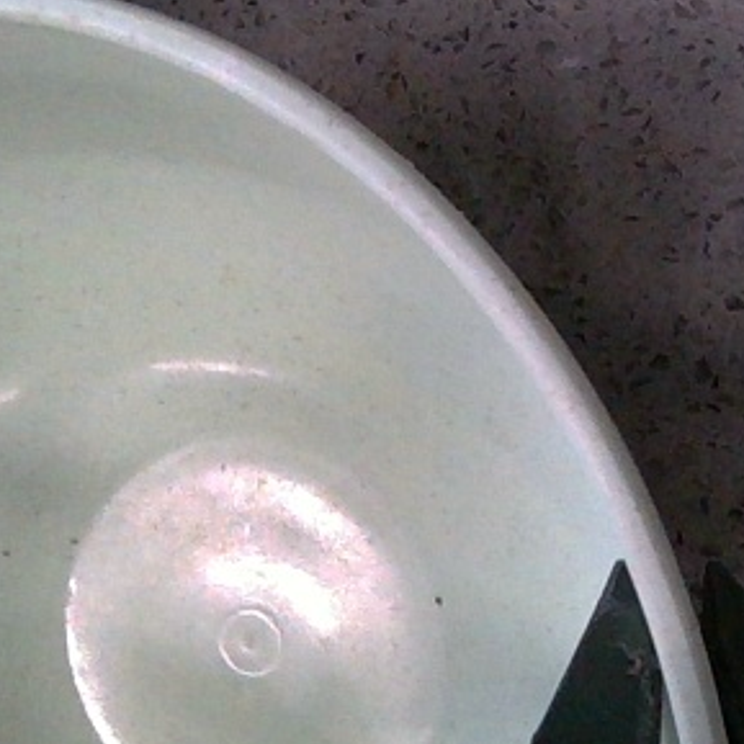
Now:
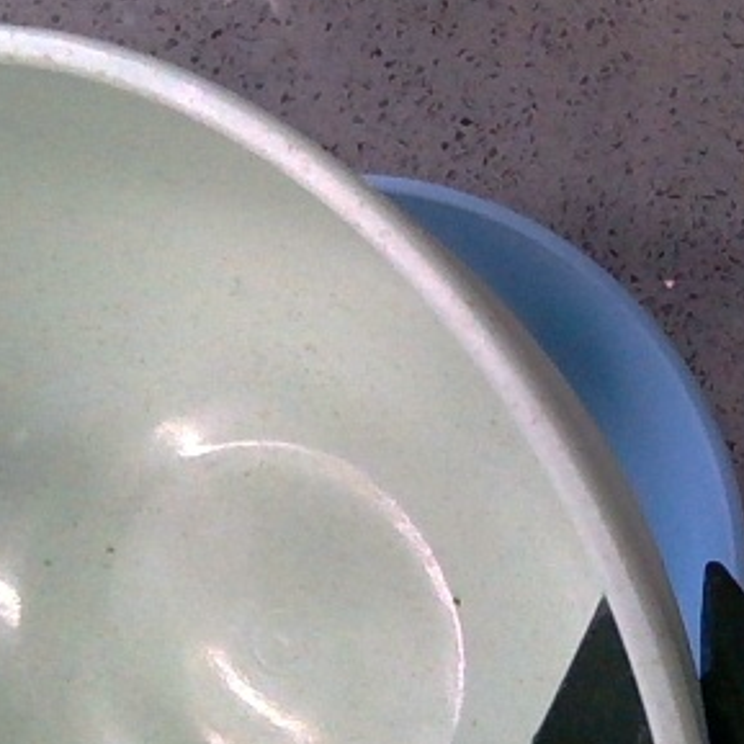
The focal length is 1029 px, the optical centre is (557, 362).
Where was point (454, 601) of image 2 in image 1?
moved
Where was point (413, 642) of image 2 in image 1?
moved
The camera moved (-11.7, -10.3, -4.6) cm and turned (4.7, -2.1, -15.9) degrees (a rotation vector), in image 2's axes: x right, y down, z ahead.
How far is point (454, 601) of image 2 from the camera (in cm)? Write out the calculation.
In image 1: it moved, so can't triangulate
Depth by eye: about 13.4 cm
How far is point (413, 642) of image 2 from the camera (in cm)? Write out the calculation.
In image 1: it moved, so can't triangulate
Depth by eye: about 13.6 cm
